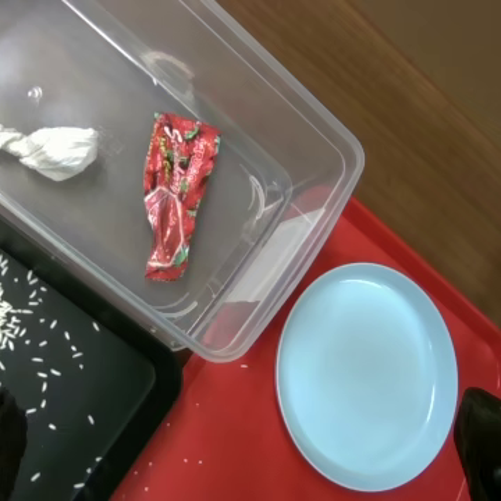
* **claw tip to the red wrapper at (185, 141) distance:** 298 millimetres
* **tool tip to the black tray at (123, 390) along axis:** 172 millimetres
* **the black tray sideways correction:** Left 82 millimetres
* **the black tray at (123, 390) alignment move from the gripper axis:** Left 82 millimetres, down 156 millimetres
